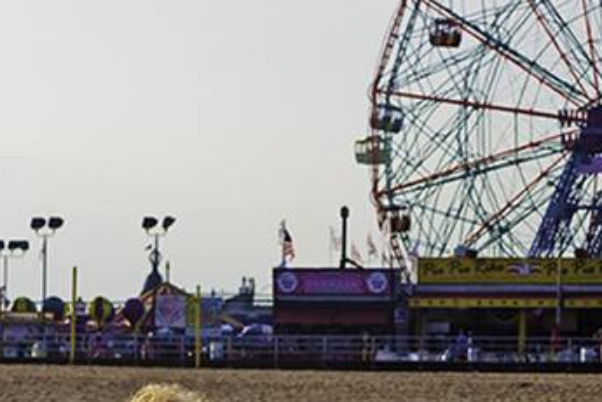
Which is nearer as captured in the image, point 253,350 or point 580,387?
point 580,387

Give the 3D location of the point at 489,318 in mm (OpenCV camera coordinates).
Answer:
(5455, 3412, 60671)

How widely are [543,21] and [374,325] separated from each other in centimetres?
1117

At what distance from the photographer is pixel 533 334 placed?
60030mm

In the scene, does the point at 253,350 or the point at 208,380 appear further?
the point at 253,350

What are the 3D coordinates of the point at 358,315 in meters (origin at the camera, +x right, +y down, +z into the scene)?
(1.71, 3.40, 62.42)

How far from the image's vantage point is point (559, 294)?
57679 millimetres

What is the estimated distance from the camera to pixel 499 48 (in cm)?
5725

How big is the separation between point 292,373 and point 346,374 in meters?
1.87

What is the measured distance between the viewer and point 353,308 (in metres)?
62.5

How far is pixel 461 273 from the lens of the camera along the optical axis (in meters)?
59.5

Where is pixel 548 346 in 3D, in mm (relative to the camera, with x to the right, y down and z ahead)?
(6249, 3677, 52762)

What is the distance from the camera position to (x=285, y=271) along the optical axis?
204ft

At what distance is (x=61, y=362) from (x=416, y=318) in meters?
14.2

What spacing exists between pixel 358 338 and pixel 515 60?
10232 mm

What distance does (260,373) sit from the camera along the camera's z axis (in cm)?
4175

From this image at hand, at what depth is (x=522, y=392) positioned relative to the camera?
29.2 m

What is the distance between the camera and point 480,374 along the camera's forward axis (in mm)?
39690

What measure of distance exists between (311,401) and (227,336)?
30716mm

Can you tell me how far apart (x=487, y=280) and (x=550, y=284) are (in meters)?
1.92
